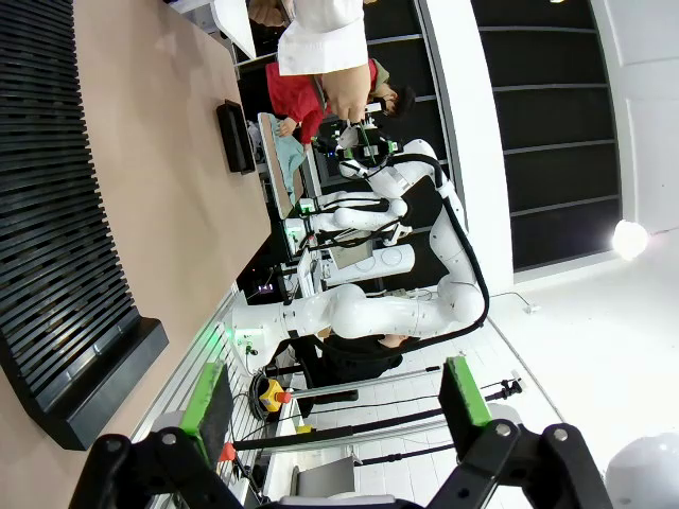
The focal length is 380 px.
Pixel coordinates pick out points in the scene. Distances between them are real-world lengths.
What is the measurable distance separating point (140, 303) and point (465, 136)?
466.4cm

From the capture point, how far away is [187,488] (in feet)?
0.26

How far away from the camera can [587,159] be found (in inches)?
181.01

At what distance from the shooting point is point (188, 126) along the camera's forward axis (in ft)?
2.14

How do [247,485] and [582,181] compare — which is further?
[582,181]

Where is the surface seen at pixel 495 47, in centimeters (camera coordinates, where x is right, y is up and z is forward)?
(200.8, 272.8, 411.1)

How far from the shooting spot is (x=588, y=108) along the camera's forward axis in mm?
4328

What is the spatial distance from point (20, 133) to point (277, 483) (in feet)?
3.50

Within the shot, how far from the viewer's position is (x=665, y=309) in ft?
11.26

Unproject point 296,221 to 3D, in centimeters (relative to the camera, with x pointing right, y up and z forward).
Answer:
(-24.5, 22.6, 219.9)

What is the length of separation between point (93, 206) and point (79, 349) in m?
0.14

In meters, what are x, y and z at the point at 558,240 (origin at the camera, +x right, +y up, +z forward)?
(3.251, 0.297, 5.058)

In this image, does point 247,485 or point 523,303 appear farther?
point 523,303

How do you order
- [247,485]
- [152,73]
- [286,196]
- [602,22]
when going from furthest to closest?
[602,22], [286,196], [247,485], [152,73]

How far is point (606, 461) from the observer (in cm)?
213.9

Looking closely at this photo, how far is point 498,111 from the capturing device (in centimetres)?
443.5

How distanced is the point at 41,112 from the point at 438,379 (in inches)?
167.62

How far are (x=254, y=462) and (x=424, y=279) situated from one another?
465.3cm

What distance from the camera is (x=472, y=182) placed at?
462.5 cm

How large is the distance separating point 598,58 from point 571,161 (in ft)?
5.41

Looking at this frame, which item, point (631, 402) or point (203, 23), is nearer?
point (203, 23)

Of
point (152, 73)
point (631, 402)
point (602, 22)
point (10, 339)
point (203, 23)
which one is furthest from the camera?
point (602, 22)

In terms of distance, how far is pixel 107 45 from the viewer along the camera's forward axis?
1.261ft
